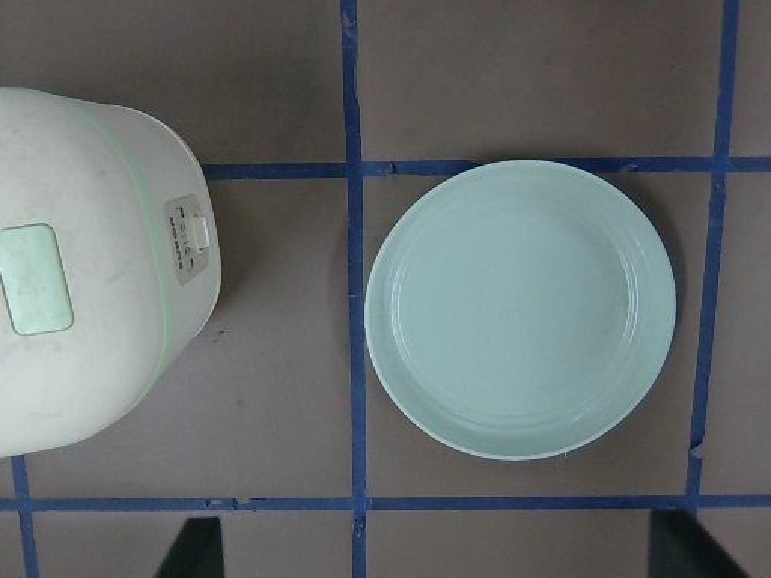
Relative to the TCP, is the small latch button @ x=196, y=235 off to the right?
nope
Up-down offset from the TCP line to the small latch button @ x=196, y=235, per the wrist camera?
5.9 cm up
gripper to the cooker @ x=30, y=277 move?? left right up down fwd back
15.6 cm left, 4.6 cm up and 13.1 cm forward
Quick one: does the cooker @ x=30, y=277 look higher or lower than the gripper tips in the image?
higher
